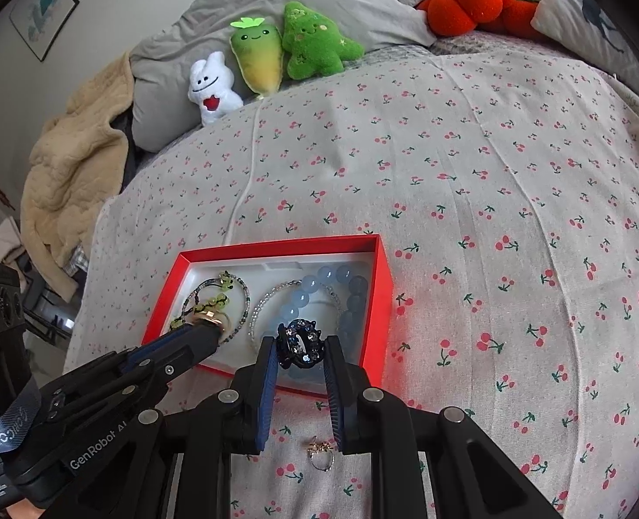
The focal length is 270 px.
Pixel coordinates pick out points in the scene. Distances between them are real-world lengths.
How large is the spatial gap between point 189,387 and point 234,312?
0.09m

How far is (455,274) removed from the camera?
0.550 feet

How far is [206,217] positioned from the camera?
32.3 cm

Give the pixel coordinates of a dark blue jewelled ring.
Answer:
(300,344)

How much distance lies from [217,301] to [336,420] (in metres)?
0.14

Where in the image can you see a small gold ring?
[321, 454]

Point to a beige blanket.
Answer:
[70,178]

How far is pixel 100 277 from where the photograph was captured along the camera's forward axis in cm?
49.2

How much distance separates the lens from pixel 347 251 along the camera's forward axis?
16.3cm

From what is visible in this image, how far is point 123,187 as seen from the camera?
681 millimetres

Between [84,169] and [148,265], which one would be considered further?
[84,169]

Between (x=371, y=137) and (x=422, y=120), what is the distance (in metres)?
0.07

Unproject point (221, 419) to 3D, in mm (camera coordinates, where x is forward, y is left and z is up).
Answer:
(62, 27, -45)

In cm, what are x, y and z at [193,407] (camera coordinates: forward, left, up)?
(18.4, 10.7, -12.5)

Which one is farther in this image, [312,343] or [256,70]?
[256,70]

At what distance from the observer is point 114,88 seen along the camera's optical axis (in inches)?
24.55

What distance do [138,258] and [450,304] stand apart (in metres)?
0.43

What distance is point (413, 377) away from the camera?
0.14 meters

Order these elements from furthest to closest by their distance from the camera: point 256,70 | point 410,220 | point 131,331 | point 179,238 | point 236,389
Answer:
point 256,70, point 179,238, point 131,331, point 410,220, point 236,389

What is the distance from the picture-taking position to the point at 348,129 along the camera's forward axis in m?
0.29
